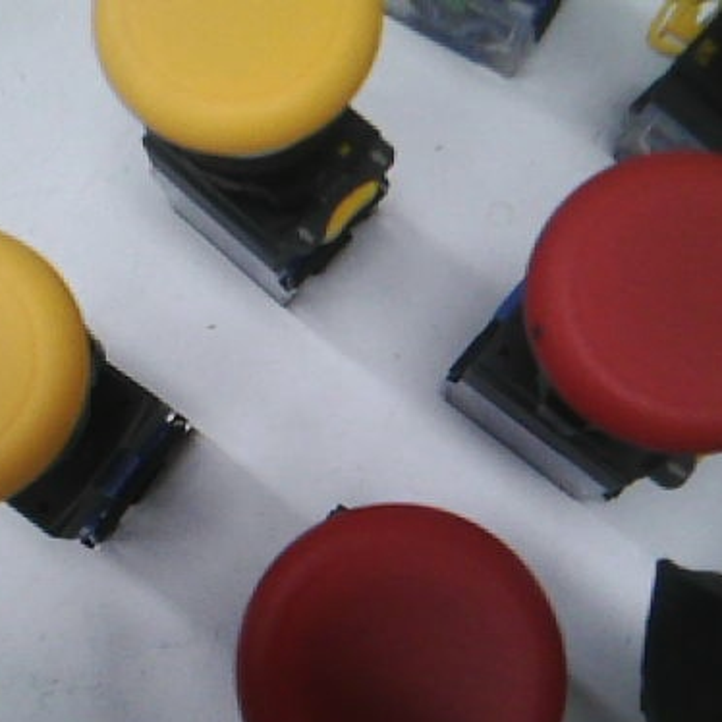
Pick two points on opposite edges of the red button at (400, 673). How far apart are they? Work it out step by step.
True size ≈ 3.7 cm
Opposite edges: (238, 673), (564, 673)
Apparent size = 564 − 238 = 326 px
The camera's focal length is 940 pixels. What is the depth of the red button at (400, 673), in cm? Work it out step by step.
Distance = focal length × true size / apparent size = 940 × 3.7 / 326 = 10.7 cm
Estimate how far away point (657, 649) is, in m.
0.102
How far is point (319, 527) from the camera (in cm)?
11.4
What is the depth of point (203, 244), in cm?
19.6
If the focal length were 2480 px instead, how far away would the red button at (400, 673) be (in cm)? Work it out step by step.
Distance = focal length × true size / apparent size = 2480 × 3.7 / 326 = 28.1 cm
